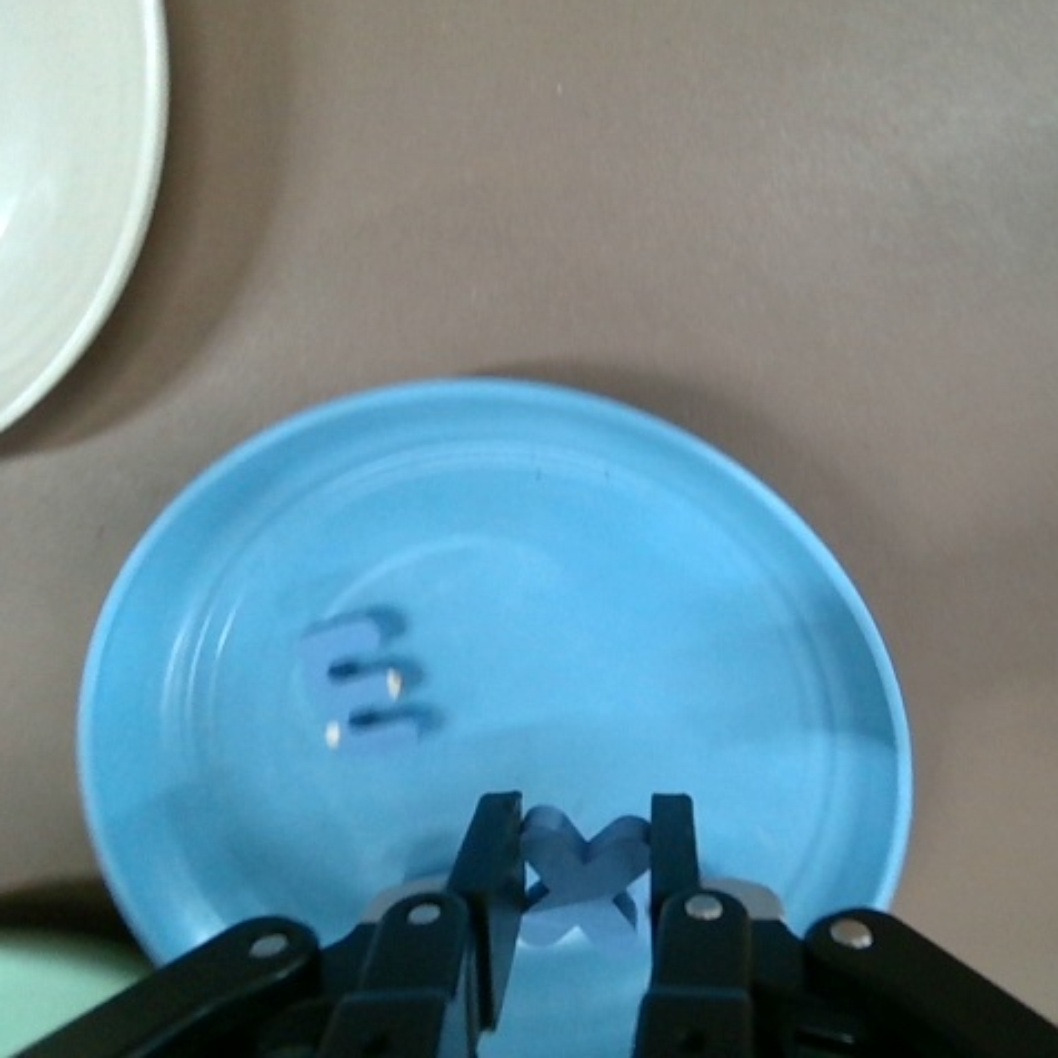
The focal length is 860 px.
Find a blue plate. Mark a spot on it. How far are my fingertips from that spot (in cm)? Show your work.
Where the fingertips would meet: at (583, 841), depth ≈ 16.4 cm
Blue plate: at (445, 592), depth ≈ 21.5 cm
Forward = object depth − fingertip depth = 21.5 − 16.4 = 5.1 cm
Right of the fingertips ≈ -3.8 cm
Down from the fingertips ≈ -4.4 cm
Total distance = √(forward² + right² + down²) = √(5.1² + (-3.8)² + (-4.4)²) = 7.7 cm
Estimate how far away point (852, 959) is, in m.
0.103
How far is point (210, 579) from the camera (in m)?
0.208
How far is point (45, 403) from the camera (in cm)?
21.3
